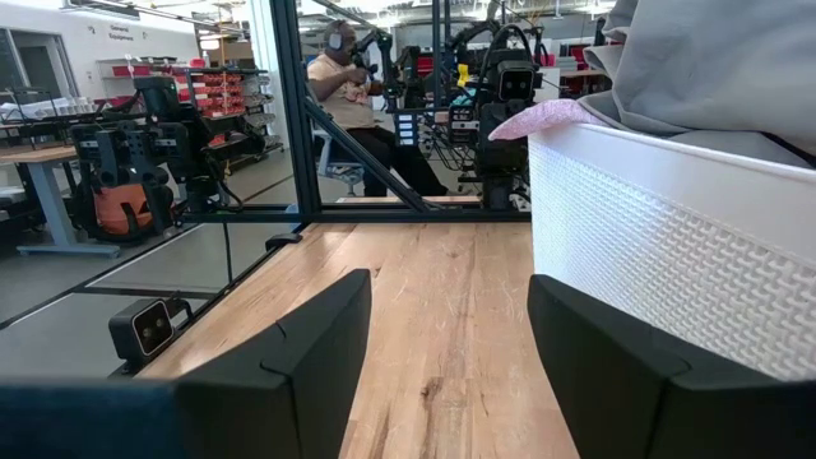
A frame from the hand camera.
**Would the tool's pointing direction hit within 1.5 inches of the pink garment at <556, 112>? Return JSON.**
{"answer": false}

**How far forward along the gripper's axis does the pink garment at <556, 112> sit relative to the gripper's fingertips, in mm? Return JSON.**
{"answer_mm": 171}

